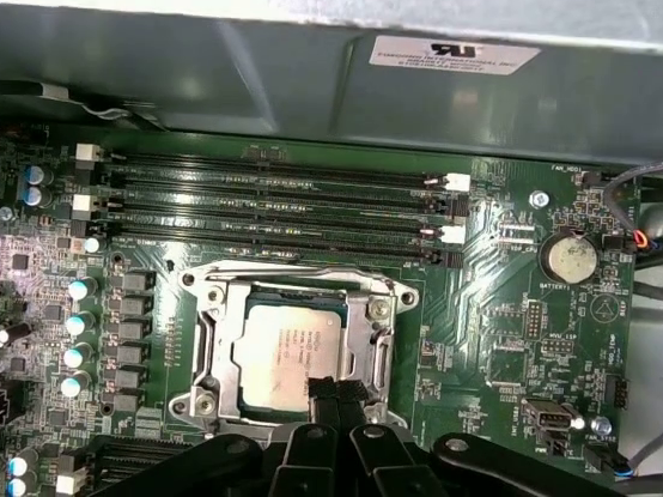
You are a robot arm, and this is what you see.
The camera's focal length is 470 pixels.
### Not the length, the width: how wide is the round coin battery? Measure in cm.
2.4 centimetres

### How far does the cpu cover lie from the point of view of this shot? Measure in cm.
19.8 centimetres

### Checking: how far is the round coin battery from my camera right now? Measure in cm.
19.5 centimetres

